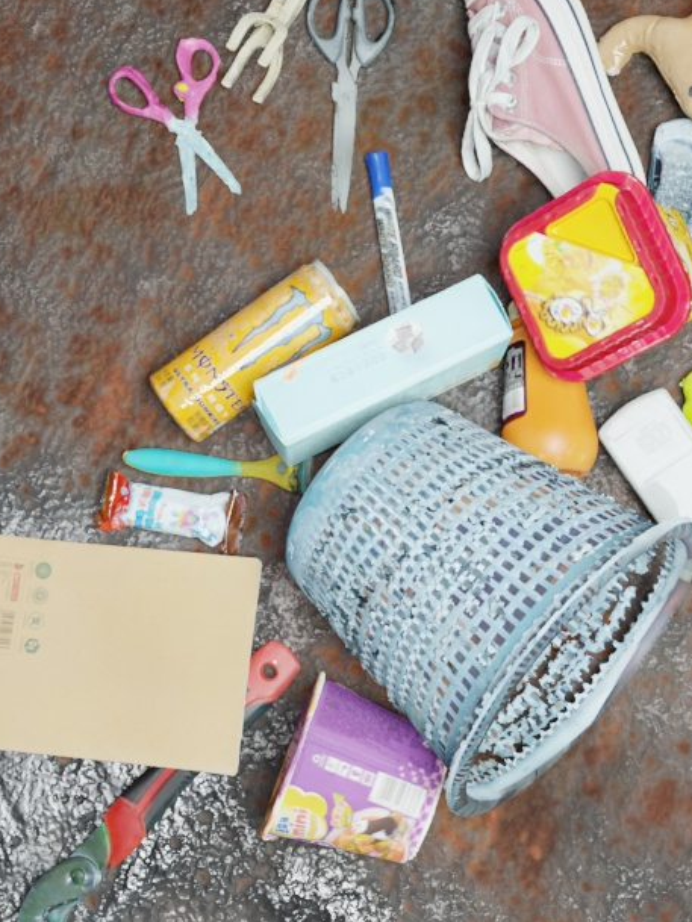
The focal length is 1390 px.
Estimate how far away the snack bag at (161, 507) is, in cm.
97.1
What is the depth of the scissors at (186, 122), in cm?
102.2
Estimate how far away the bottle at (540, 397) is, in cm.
96.5
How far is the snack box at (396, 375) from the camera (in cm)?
93.7
